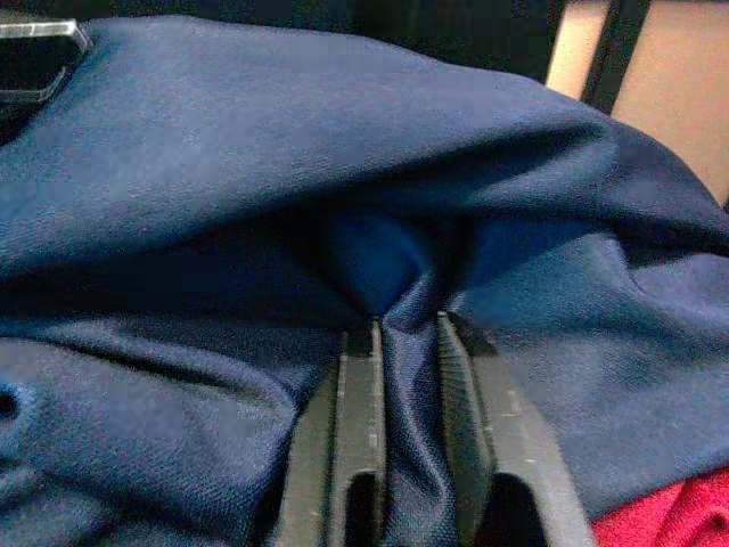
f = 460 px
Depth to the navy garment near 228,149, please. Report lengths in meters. 0.083
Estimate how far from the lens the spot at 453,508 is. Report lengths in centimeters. 7.6
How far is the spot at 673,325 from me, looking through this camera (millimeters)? 98
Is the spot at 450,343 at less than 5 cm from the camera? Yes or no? no
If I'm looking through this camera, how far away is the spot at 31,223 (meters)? 0.079
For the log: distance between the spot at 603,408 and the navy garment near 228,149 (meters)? 0.089
